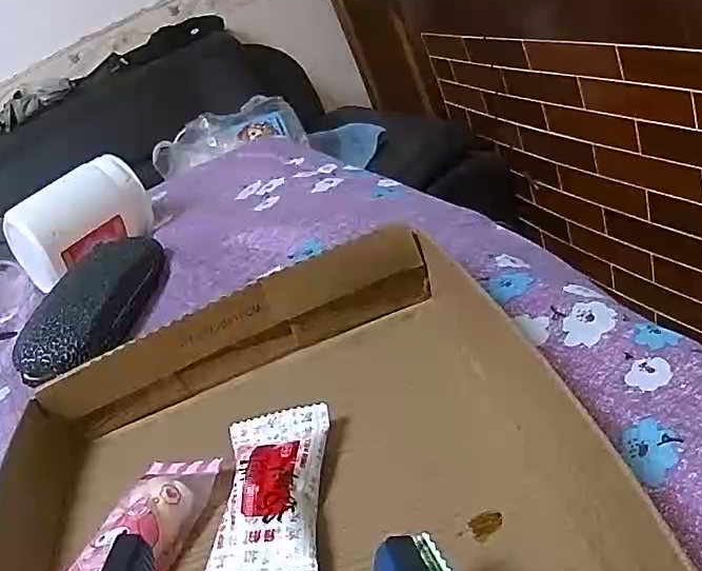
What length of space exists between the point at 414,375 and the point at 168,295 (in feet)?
0.693

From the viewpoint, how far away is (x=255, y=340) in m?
0.300

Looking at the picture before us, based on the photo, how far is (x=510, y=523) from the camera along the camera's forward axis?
0.185m

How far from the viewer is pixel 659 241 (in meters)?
0.885

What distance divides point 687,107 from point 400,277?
2.077 ft

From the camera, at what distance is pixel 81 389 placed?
0.289 metres

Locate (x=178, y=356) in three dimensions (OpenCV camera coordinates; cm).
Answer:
(-8.0, 3.3, 29.3)

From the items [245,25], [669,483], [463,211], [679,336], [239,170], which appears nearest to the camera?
[669,483]

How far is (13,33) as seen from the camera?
4.757 ft

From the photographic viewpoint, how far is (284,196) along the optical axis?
490 millimetres

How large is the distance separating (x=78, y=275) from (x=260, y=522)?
0.941 feet

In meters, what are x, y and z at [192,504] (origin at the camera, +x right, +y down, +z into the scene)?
(-0.058, 0.080, 0.222)

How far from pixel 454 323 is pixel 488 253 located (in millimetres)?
60

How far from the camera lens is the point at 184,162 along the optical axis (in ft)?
4.073

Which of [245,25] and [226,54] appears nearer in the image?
[226,54]

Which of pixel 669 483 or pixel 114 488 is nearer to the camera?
pixel 669 483

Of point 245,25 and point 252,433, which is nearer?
point 252,433

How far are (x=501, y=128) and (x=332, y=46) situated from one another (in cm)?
81.2

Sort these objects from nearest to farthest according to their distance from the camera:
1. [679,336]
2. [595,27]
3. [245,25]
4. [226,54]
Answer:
[679,336] → [595,27] → [226,54] → [245,25]

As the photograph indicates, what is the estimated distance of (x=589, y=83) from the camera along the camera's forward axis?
86.3 cm

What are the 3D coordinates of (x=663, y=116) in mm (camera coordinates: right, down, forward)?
(416, -233, 769)

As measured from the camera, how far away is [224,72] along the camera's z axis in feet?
4.920

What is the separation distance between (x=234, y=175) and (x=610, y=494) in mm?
495
